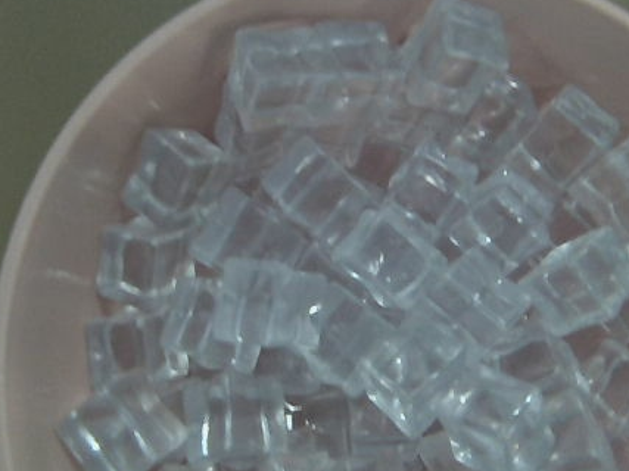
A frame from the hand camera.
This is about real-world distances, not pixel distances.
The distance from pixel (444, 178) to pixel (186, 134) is 79mm.
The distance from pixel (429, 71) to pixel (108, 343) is 120mm.
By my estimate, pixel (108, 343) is 195mm from the camera.
